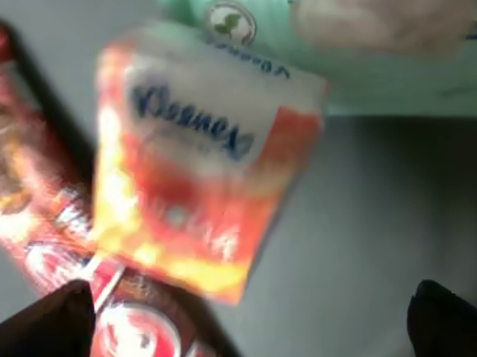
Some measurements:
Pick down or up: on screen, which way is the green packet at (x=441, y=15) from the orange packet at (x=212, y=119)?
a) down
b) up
b
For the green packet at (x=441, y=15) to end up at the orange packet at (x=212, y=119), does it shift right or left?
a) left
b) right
a
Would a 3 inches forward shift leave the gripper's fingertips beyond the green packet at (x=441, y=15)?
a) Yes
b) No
a
